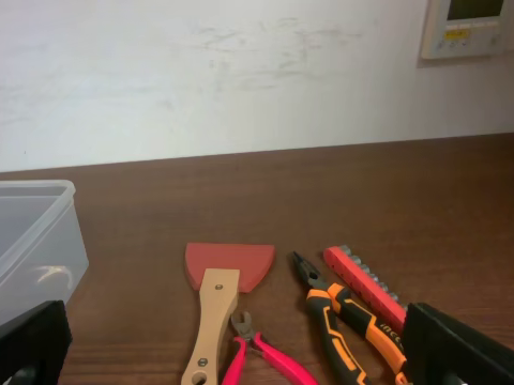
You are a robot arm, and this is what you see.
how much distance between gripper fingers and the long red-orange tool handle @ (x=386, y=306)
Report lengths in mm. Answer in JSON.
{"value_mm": 237}
